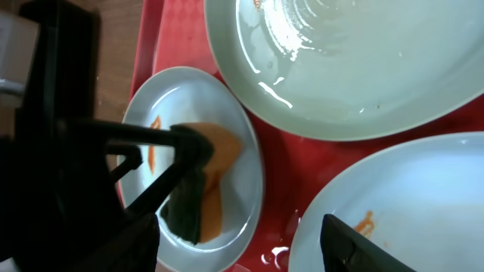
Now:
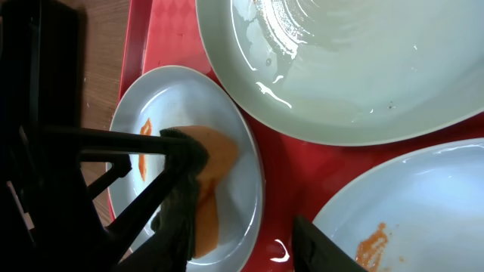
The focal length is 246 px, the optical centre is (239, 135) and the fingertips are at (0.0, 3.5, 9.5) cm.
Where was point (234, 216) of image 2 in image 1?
[236, 206]
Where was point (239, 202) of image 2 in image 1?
[241, 193]
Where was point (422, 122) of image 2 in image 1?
[405, 119]
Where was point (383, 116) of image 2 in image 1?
[371, 115]
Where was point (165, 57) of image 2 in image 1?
[175, 59]
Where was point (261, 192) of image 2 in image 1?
[261, 184]
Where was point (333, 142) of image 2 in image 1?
[327, 137]
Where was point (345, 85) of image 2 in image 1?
[339, 86]
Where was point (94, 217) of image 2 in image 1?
[117, 197]
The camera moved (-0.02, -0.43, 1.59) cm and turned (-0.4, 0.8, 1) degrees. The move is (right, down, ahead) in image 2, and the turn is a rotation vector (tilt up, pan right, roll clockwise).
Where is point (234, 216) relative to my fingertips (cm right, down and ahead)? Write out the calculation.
Same point in image 1: (236, 206)
Lens distortion: small
Without the rotation = (236, 206) rotated by (0.4, -0.8, -1) degrees = (234, 204)
Disparity in y = 204 − 216 = -12 px
Pixels from centre = 204 − 135 = 69 px
Depth = (focal length × move down − pixels from centre × move ahead) ÷ disparity = (246 × (-0.43) − 69 × 1.59) ÷ (-12) = (-105.78 − 109.71) ÷ (-12) = -215.49 ÷ (-12) = 18.0 cm
Right of the camera = (x − centre x) × depth ÷ focal length = (234 − 239) × 18.0 ÷ 246 = -0.4 cm
Down from the camera = (y − centre y) × depth ÷ focal length = (216 − 135) × 18.0 ÷ 246 = 5.9 cm
Offset = (right, down, depth) − fingertips = (-0.4, 5.9, 18.0) − (0.0, 3.5, 9.5) = (-0.4, 2.4, 8.5) cm
Between the fingers? no
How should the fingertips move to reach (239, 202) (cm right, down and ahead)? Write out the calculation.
Same point in image 1: (241, 193)
Lens distortion: small
Without the rotation = (241, 193) rotated by (0.4, -0.8, -1) degrees = (239, 191)
Disparity in y = 191 − 202 = -11 px
Pixels from centre = 191 − 135 = 56 px
Depth = (focal length × move down − pixels from centre × move ahead) ÷ disparity = (246 × (-0.43) − 56 × 1.59) ÷ (-11) = (-105.78 − 89.04) ÷ (-11) = -194.82 ÷ (-11) = 17.7 cm
Right of the camera = (x − centre x) × depth ÷ focal length = (239 − 239) × 17.7 ÷ 246 = 0.0 cm
Down from the camera = (y − centre y) × depth ÷ focal length = (202 − 135) × 17.7 ÷ 246 = 4.8 cm
Offset = (right, down, depth) − fingertips = (0.0, 4.8, 17.7) − (0.0, 3.5, 9.5) = (0.0, 1.3, 8.2) cm
Between the fingers? no
